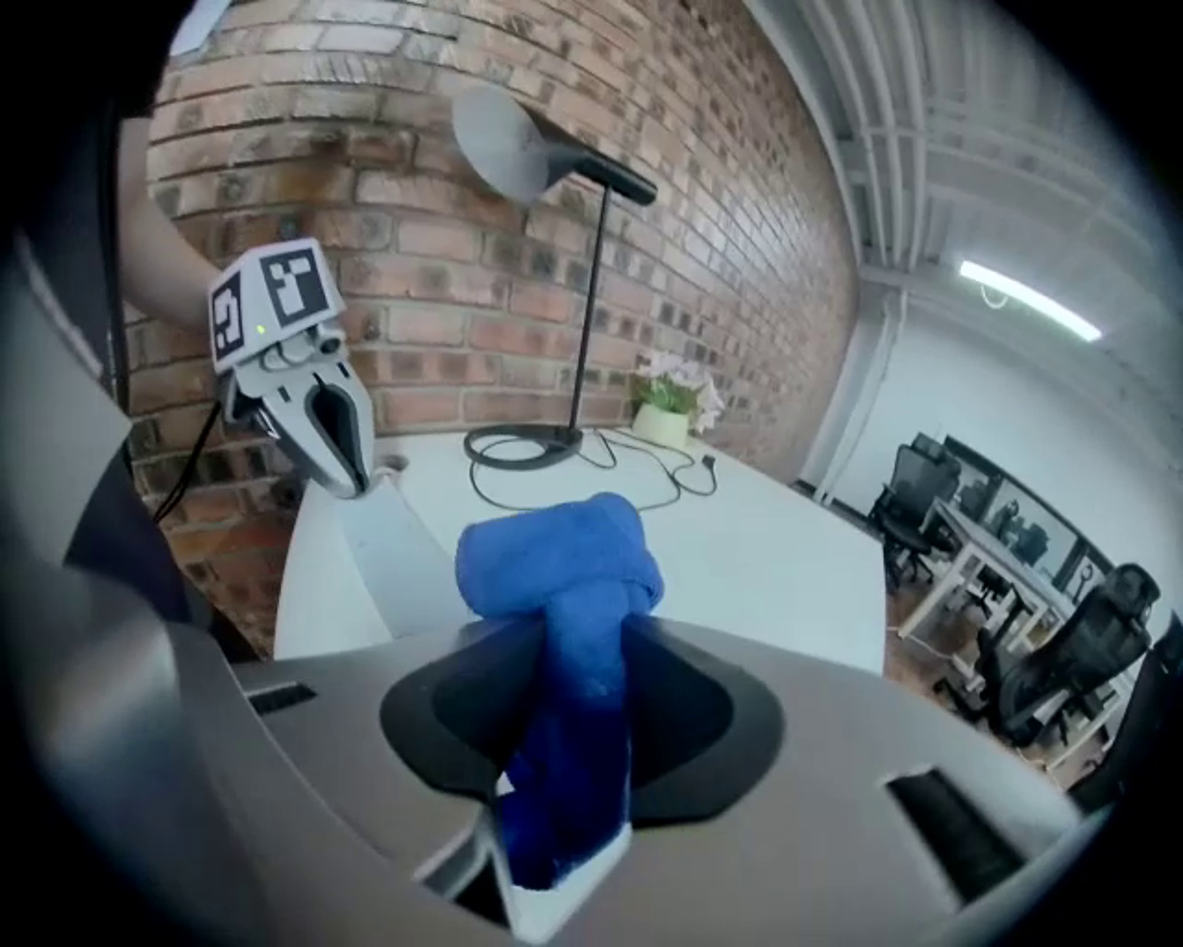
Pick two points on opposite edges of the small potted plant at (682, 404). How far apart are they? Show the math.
True span ≈ 19.6 cm
Opposite edges: (635, 388), (716, 417)
Span in pixels = sqrt((716 - 635)^2 + (417 - 388)^2) = 86 px
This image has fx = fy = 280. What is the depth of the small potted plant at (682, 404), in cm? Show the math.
Depth = focal length * true span / span in pixels = 280 * 19.6 / 86 = 63.8 cm
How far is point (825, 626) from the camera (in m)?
0.214
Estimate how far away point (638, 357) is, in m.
0.614
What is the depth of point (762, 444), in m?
1.500
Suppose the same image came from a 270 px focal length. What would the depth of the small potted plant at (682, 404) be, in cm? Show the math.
Depth = focal length * true span / span in pixels = 270 * 19.6 / 86 = 61.5 cm
